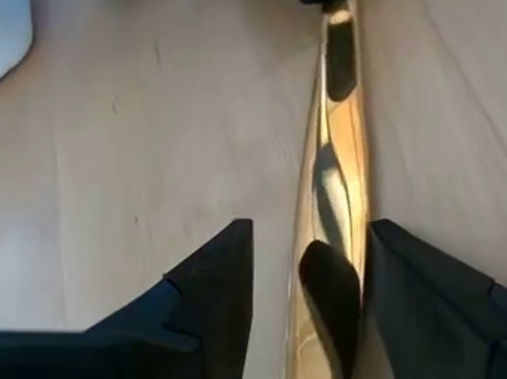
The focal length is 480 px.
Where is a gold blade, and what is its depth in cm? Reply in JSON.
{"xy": [327, 281], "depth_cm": 10.1}
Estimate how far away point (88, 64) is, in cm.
17.6
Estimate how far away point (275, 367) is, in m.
0.109
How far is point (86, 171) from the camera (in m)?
0.162
